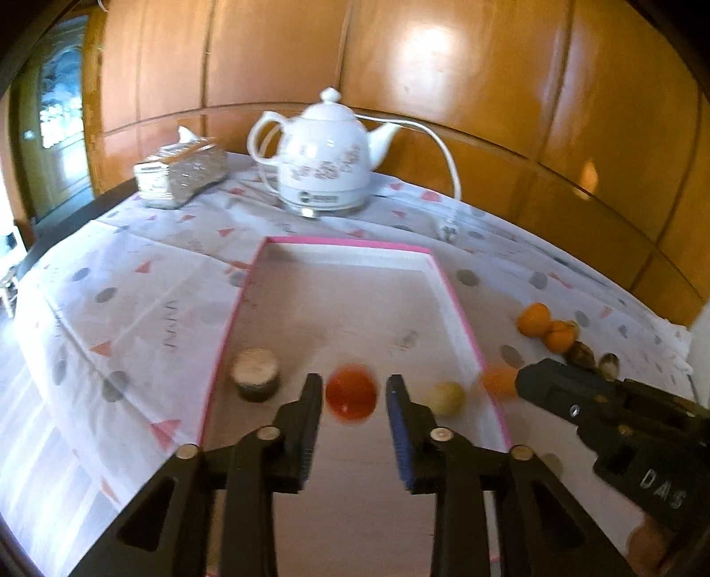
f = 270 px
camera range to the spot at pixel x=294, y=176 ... 346 millimeters
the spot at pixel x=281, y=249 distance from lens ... 276 millimeters
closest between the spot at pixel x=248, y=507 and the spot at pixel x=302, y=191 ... the spot at pixel x=248, y=507
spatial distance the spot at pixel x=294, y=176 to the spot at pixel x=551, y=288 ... 410 millimeters
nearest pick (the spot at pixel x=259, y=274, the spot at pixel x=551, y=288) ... the spot at pixel x=259, y=274
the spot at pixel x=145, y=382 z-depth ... 161 millimeters
